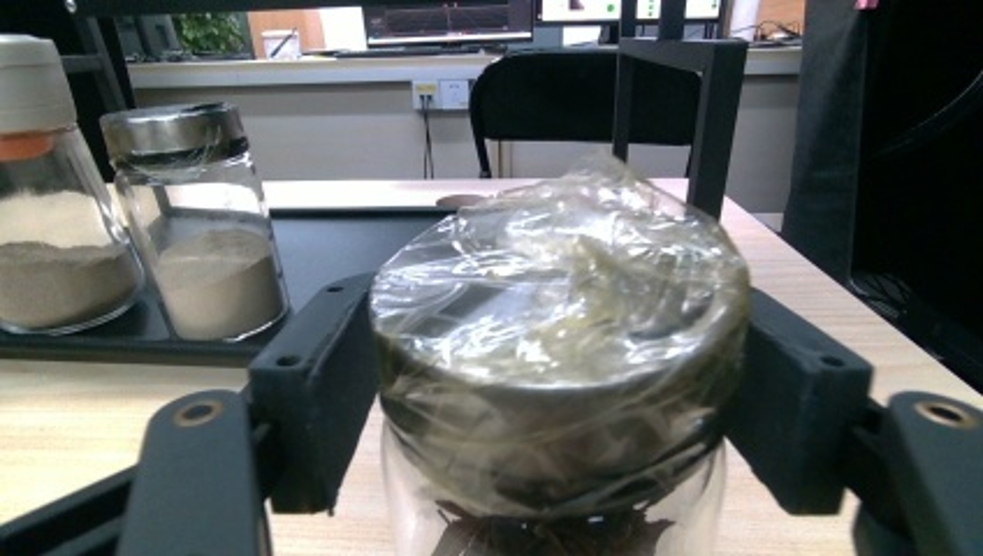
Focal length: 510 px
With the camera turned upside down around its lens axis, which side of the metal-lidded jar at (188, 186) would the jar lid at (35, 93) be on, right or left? right
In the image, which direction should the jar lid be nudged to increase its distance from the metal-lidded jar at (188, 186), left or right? left
